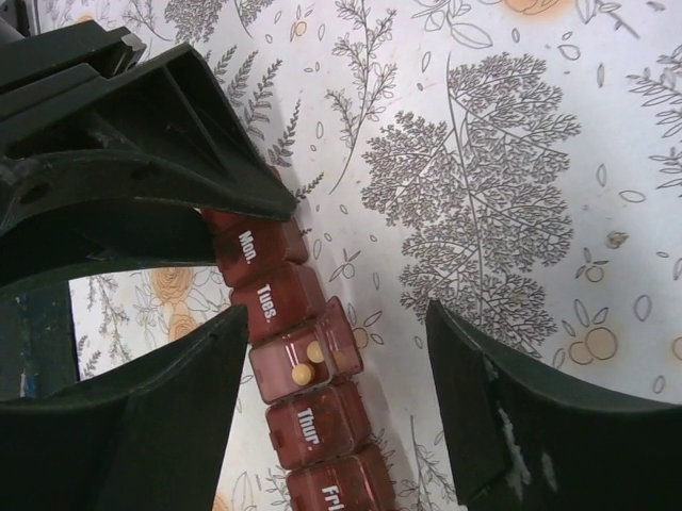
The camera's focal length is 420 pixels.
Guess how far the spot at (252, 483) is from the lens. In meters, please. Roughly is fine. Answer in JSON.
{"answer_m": 0.22}
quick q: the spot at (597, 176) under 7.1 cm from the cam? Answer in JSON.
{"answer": false}
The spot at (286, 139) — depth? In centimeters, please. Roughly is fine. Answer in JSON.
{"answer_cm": 22}
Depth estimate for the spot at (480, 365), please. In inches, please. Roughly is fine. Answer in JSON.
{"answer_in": 4}
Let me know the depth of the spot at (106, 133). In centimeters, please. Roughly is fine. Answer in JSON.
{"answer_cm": 12}
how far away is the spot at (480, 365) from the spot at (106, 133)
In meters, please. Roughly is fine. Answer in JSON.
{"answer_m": 0.12}
